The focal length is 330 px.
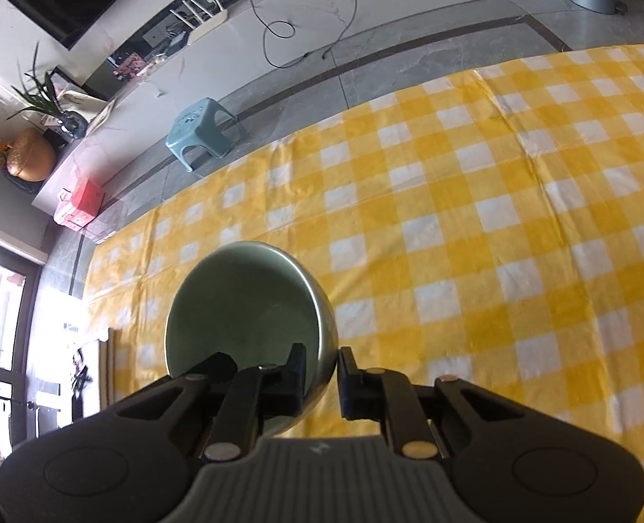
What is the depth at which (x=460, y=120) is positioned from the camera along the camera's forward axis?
272mm

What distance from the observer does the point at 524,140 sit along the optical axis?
0.236 m

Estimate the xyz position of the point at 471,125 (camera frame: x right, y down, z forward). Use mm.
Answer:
(135, -124, 265)

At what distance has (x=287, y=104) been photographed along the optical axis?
1069mm

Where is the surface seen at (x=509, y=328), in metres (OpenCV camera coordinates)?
(0.124, 0.043, 0.195)

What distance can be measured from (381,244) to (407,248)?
2.1cm

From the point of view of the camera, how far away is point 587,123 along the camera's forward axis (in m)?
0.213

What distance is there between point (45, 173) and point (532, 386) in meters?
2.263

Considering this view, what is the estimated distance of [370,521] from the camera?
3.8 centimetres

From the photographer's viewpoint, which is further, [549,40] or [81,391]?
[549,40]

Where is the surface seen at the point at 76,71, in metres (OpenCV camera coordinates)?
(-1.238, -0.982, 1.147)

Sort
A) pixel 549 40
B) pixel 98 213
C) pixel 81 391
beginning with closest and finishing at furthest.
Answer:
pixel 81 391 → pixel 549 40 → pixel 98 213

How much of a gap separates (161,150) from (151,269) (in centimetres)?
124.0

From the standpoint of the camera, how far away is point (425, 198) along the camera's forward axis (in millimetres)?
258

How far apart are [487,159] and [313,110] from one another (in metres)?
0.864

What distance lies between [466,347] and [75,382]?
1.520ft

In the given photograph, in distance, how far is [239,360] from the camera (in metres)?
0.167

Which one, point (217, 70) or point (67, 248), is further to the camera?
point (67, 248)

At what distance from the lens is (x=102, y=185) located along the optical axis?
157.2cm

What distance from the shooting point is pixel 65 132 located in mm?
1293

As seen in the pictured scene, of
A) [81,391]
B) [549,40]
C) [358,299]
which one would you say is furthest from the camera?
[549,40]

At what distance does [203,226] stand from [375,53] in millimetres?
979

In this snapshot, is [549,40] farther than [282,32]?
No
